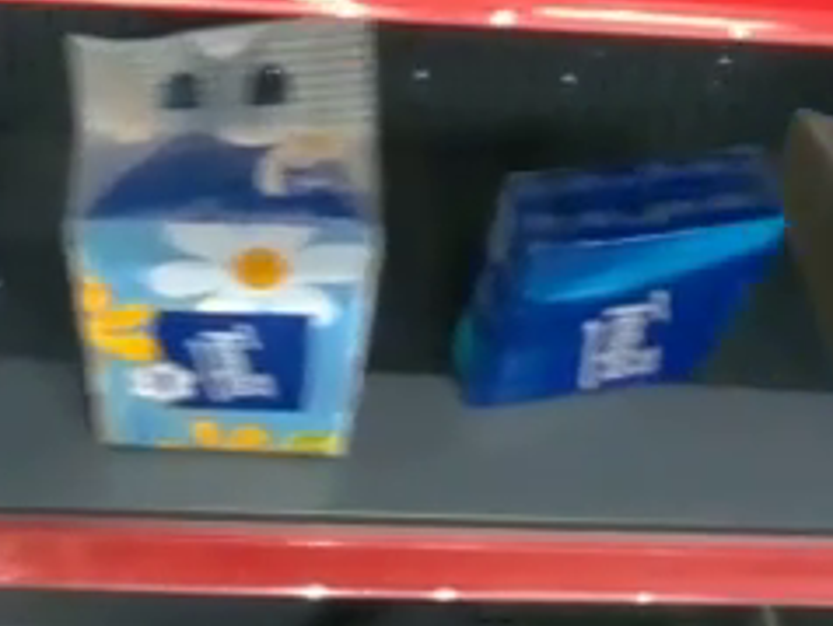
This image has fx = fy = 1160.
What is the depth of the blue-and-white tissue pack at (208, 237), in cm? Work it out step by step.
Physical span ≈ 13.7 cm
Edge pixels: (68, 237), (379, 237)
Apparent span = 379 - 68 = 311 px
Depth = focal length × physical span / apparent span = 1160 × 13.7 / 311 = 51.1 cm
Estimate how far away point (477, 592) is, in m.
0.642
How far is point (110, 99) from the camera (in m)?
0.515
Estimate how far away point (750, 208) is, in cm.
58.9
